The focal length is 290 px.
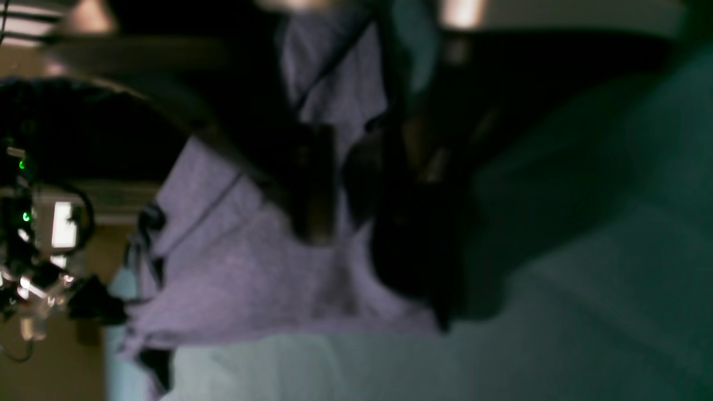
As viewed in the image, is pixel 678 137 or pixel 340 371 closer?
pixel 678 137

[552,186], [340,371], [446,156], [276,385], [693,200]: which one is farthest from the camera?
[276,385]

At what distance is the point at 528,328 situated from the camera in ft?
0.267

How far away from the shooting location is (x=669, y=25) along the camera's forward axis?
66mm

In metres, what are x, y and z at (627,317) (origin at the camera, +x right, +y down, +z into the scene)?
(0.061, 0.027, 0.067)

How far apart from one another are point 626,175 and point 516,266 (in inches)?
1.34

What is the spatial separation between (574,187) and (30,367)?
2.596 metres

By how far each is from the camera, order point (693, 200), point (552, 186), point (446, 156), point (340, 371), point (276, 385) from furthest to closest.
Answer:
point (276, 385) > point (340, 371) > point (446, 156) > point (552, 186) > point (693, 200)

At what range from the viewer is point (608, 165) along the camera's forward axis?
7.4cm

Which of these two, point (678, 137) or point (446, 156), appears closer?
point (678, 137)

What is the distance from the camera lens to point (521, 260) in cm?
8.5

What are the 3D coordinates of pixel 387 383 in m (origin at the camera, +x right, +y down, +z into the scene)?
(0.012, 0.071, 0.115)

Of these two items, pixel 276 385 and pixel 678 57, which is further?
pixel 276 385

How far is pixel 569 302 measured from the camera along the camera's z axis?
0.076 meters

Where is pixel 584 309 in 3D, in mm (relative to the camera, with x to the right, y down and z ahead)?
(56, 27, 73)

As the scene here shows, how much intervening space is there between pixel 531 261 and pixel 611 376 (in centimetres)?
2.9

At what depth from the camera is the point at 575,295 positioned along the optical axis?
75 mm

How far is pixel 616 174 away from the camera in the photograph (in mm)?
73

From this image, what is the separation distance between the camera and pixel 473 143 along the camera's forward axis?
10.0cm

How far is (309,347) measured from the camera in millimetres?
148

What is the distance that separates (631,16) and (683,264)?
0.195 ft

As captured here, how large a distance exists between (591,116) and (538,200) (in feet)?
0.080

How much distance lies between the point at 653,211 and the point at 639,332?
0.088 feet
